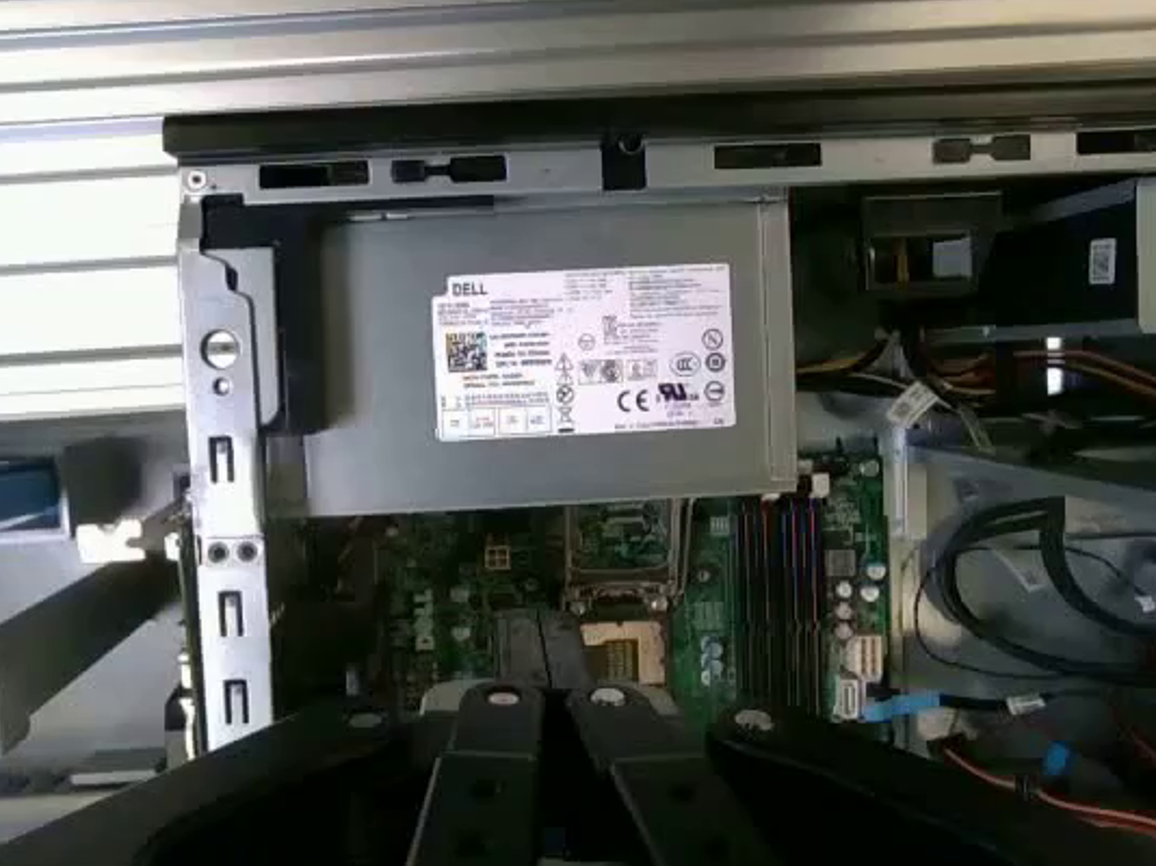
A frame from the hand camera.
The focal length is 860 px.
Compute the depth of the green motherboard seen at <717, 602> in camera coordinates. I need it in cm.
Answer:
36.8 cm
